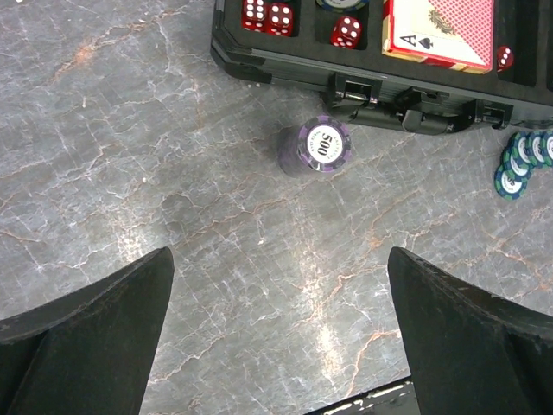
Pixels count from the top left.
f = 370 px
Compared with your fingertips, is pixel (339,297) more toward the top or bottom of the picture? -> bottom
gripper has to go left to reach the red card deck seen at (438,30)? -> no
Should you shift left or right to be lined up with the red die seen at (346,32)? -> right
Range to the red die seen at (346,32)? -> around 27.1 cm
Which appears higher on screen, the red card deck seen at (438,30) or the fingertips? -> the red card deck seen at (438,30)
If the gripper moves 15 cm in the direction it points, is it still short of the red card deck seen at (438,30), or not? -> yes
